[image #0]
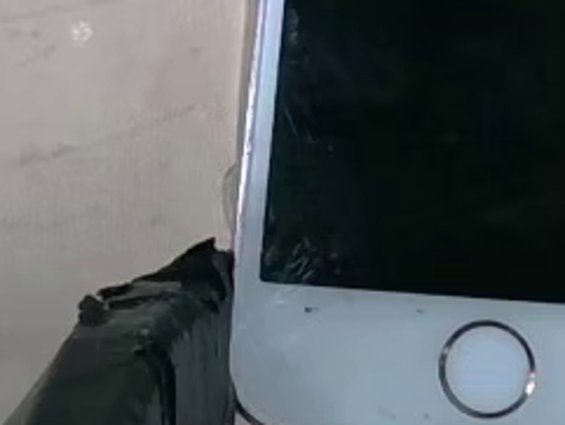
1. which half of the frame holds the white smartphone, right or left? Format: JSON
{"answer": "right"}
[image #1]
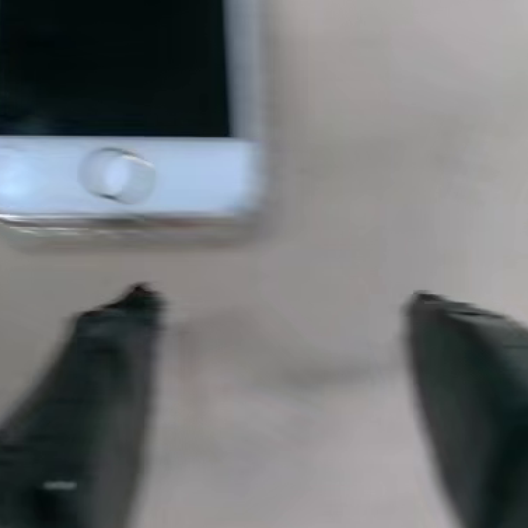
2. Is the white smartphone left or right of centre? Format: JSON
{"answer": "left"}
